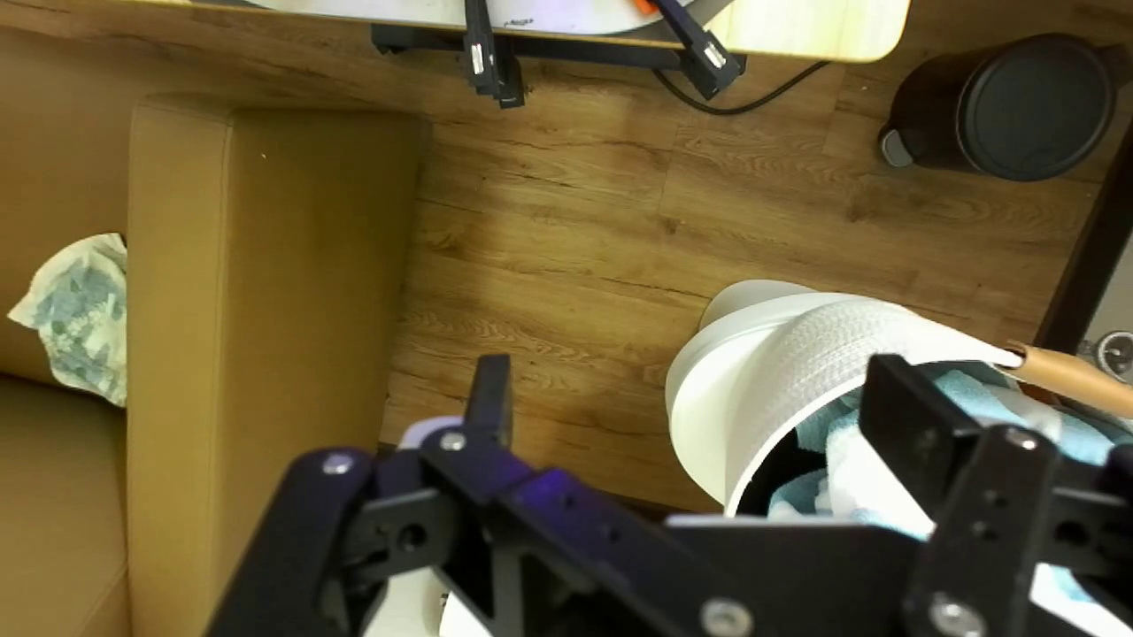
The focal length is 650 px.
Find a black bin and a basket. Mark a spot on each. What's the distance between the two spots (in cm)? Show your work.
Black bin: pixel (1036, 106), depth ≈ 92.6 cm
Basket: pixel (823, 363), depth ≈ 61.6 cm
Gap in the image plane ≈ 54.6 cm
Depth gap = 92.6 − 61.6 = 31.0 cm
Straight-line distance = √(gap in the image plane² + depth gap²) = √(54.6² + 31.0²) = 62.8 cm
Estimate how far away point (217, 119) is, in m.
0.628
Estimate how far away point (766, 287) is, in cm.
124.0
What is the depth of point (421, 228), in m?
1.364
